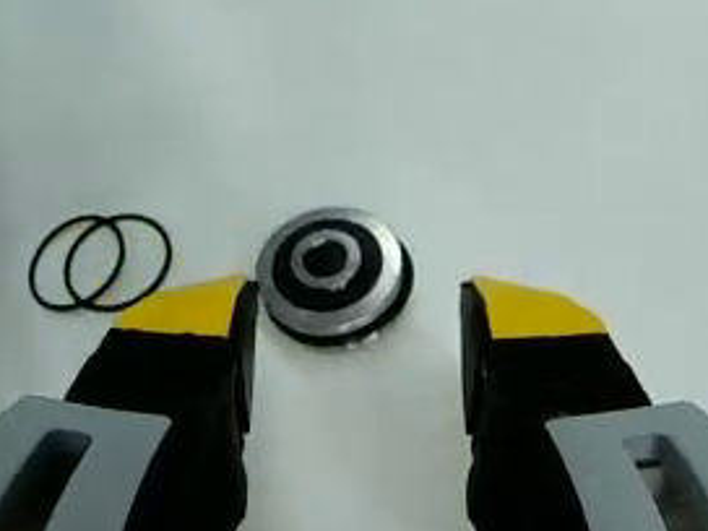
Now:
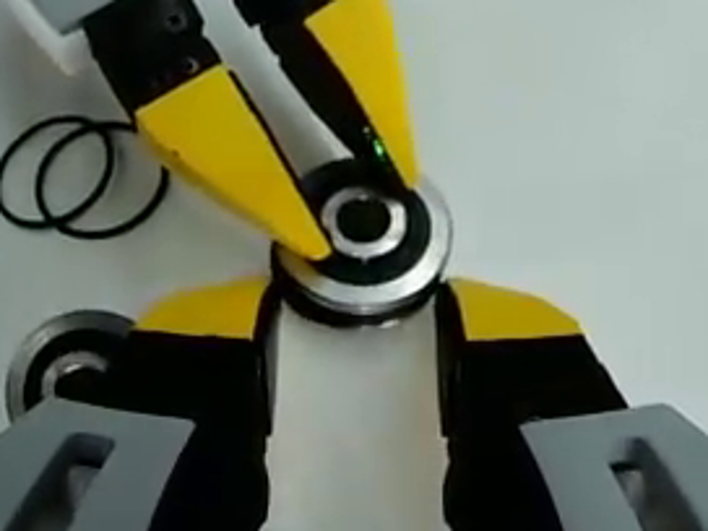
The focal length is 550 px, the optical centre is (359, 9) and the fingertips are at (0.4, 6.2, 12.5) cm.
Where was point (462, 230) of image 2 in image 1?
[423, 249]
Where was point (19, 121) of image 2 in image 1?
[44, 224]
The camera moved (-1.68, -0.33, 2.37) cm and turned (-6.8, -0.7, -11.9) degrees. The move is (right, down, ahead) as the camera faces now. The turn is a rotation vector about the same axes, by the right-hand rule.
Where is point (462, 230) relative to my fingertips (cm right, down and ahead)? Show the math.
Match in image 1: (423, 249)
Lens distortion: too large to triangulate
Estimated depth ≈ 13.8 cm
Right of the camera ≈ 2.8 cm
Down from the camera ≈ 5.9 cm
Offset = (right, down, depth) - fingertips = (2.8, 5.9, 13.8) - (0.4, 6.2, 12.5) = (2.4, -0.3, 1.3) cm
If I closed now, would that point be between the fingertips? maybe
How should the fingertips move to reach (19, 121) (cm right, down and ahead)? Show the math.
Match in image 1: (44, 224)
Lens distortion: too large to triangulate
Estimated depth ≈ 16.0 cm
Right of the camera ≈ -11.6 cm
Down from the camera ≈ 3.8 cm
Offset = (right, down, depth) - fingertips = (-11.6, 3.8, 16.0) - (0.4, 6.2, 12.5) = (-12.0, -2.4, 3.5) cm
If I closed now, would that point be between the fingertips? no
